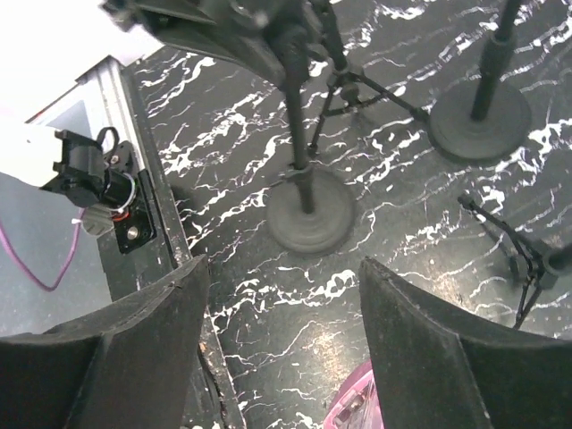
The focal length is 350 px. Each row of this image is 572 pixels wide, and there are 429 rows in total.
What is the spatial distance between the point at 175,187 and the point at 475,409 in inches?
21.51

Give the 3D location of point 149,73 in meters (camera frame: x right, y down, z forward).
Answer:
(-0.254, -0.268, 0.647)

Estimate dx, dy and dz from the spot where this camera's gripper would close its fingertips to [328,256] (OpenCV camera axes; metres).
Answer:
(0.054, 0.029, 0.294)

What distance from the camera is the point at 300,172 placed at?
30.5cm

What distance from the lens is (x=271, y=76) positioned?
182 millimetres

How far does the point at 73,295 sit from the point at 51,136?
276 mm

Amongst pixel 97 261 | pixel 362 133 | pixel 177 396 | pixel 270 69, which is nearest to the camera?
pixel 177 396

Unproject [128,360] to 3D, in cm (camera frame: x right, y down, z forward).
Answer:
(-3.4, 3.0, 7.4)

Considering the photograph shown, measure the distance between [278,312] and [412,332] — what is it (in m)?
0.376

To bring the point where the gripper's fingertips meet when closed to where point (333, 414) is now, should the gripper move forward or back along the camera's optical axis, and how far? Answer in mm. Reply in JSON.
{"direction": "forward", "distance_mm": 186}

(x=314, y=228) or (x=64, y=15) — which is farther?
(x=64, y=15)

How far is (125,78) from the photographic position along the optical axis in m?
0.677

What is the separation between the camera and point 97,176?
18.76 inches

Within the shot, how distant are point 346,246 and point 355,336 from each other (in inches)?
4.24

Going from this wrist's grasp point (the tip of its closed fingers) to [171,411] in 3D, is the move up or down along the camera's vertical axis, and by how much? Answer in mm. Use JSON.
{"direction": "down", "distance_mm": 37}

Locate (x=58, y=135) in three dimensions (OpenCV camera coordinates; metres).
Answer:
(-0.293, -0.106, 0.445)

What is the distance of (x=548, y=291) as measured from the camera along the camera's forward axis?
35.3cm

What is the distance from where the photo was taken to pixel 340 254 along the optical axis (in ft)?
1.440

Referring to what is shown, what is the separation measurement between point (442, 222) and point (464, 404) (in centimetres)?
37.6

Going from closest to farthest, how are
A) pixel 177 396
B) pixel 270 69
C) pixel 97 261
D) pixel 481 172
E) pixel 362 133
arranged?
pixel 177 396, pixel 270 69, pixel 481 172, pixel 362 133, pixel 97 261

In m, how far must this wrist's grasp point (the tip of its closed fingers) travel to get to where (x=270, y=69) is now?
0.100

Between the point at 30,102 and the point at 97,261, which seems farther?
the point at 30,102

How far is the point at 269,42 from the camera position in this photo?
0.176m

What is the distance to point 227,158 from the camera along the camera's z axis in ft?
1.757

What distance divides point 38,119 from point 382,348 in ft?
2.875

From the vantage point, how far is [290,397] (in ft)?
1.368

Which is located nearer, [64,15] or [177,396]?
[177,396]
